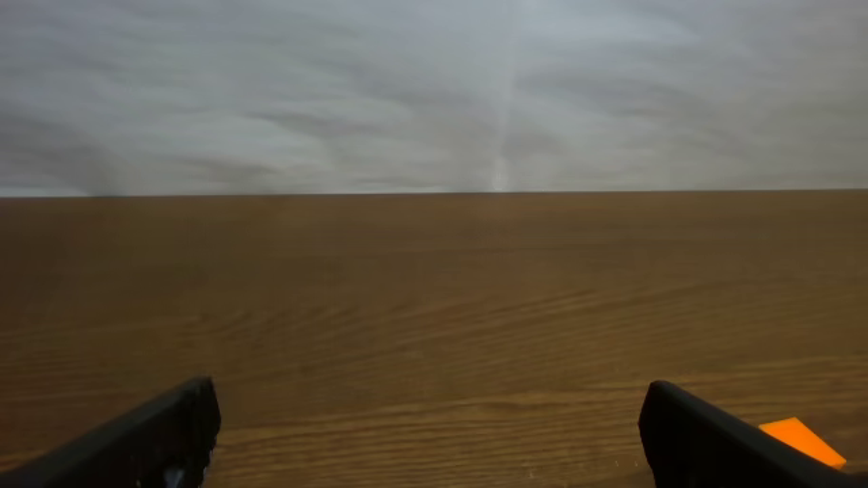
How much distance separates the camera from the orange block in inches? Looks like 12in.
